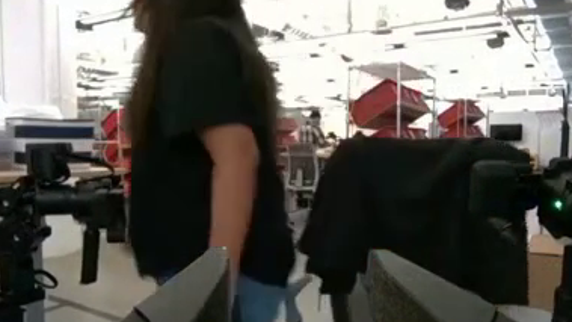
Work out how far the spot at column 107, row 86 is from the camera's viewpoint. I need it in cm. Answer: 529 cm
Measure the straight-line distance from the spot at column 242, row 309 to the spot at column 107, row 86. I need it in cm. Answer: 495 cm
Need depth of the spot at column 242, row 309 from the camera. I need it in cm. Answer: 83 cm
Range to the spot at column 207, row 318? I need it in cm. Answer: 8 cm
The spot at column 18, row 159: more than 500 cm from the lens or not? Answer: No
The spot at column 21, row 191 is it farther from camera than the spot at column 89, row 20? Answer: No
Is the camera more than 770 cm away from the spot at column 539, row 67? Answer: No
How far is the spot at column 89, row 20 located from the spot at column 207, row 318? I need it in cm. Answer: 569 cm
